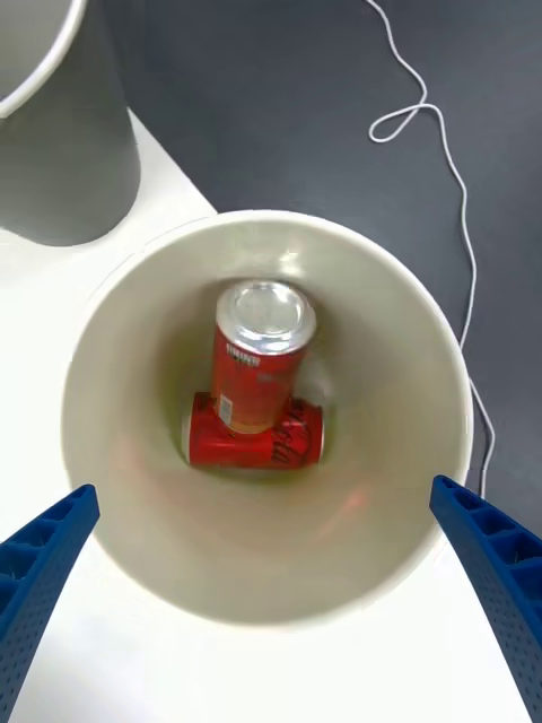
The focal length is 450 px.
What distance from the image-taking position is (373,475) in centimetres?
30.9

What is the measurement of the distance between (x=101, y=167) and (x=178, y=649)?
0.451 metres

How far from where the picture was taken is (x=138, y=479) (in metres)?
0.289

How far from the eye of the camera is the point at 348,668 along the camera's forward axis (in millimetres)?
448

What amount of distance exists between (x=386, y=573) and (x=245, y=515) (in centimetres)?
13.0

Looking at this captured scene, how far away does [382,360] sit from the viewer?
0.982 ft

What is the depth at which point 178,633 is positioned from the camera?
440 millimetres

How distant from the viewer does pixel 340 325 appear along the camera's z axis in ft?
1.041

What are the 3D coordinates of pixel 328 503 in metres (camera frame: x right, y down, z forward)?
(0.045, 0.100, 0.321)

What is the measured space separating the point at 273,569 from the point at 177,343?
6.76 inches

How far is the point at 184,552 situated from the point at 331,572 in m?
0.086

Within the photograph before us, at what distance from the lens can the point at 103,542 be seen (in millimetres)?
217

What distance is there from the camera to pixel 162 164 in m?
0.474

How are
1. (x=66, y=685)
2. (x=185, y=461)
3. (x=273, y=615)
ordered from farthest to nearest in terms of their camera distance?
(x=66, y=685), (x=185, y=461), (x=273, y=615)

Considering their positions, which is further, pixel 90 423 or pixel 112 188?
pixel 112 188

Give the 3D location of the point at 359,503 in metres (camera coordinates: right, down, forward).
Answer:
(0.062, 0.092, 0.297)

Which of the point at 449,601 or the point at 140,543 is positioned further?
the point at 449,601
